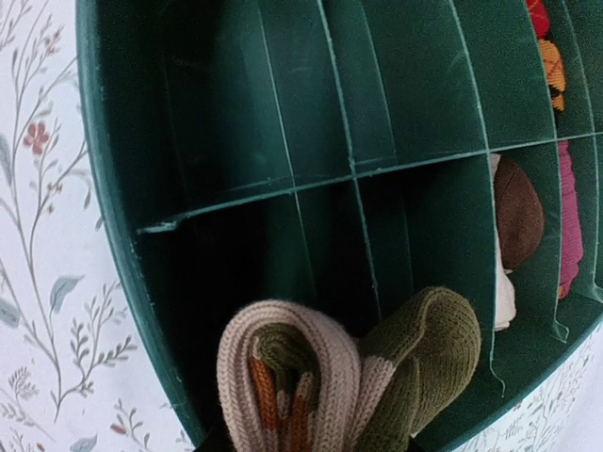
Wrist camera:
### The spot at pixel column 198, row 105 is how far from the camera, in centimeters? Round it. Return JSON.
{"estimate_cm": 13}

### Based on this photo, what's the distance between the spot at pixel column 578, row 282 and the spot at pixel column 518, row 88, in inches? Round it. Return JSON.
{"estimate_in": 6}

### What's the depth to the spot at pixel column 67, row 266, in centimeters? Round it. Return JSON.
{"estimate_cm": 13}

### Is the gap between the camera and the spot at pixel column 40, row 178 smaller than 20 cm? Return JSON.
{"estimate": true}

